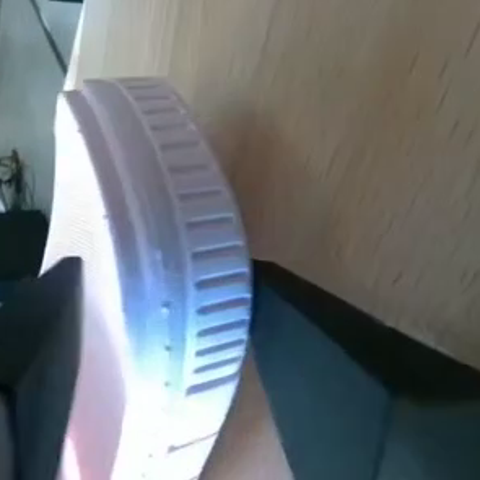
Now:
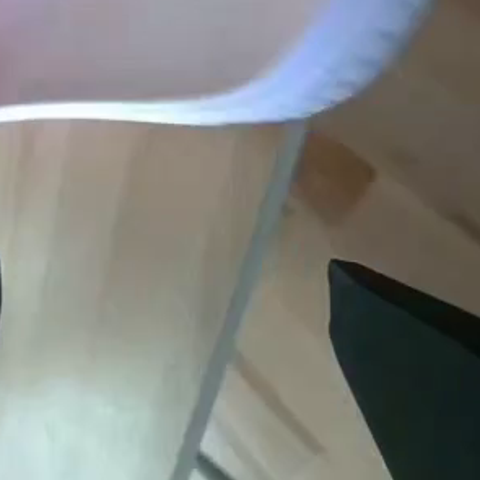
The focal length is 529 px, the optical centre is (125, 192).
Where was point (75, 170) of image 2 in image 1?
hidden
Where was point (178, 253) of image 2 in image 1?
out of view
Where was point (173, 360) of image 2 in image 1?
out of view
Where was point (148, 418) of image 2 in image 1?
out of view
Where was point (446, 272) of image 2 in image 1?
out of view
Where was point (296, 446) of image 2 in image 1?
out of view
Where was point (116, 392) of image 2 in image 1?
out of view
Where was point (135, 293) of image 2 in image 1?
out of view
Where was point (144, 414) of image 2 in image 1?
out of view
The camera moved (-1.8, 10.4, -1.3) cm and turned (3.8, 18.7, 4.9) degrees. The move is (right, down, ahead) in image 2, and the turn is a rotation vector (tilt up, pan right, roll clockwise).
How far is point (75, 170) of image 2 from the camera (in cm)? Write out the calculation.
In image 1: hidden, so can't triangulate
Estimated depth ~ 16.9 cm
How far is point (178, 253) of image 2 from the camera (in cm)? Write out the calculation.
In image 1: out of view, so can't triangulate
Estimated depth ~ 14.1 cm
